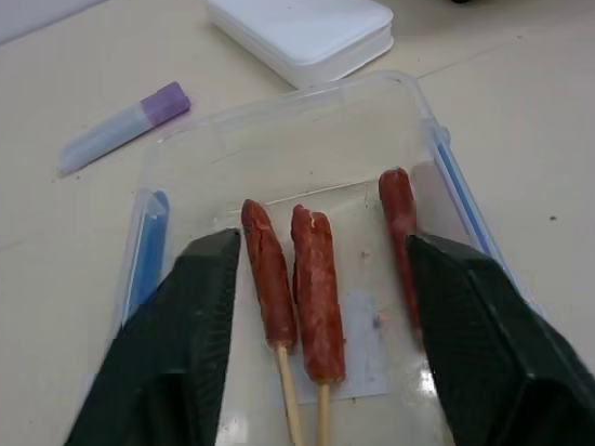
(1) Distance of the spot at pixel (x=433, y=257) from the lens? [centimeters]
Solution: 8.5 centimetres
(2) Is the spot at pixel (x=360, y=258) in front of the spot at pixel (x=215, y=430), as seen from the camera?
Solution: No
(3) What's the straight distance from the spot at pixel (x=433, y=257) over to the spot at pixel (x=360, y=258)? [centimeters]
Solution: 13.2 centimetres
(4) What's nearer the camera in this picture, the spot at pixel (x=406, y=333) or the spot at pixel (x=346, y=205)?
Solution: The spot at pixel (x=406, y=333)
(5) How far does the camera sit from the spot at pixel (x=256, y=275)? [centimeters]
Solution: 21.1 centimetres
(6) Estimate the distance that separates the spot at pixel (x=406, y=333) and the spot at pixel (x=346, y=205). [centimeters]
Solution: 8.0 centimetres
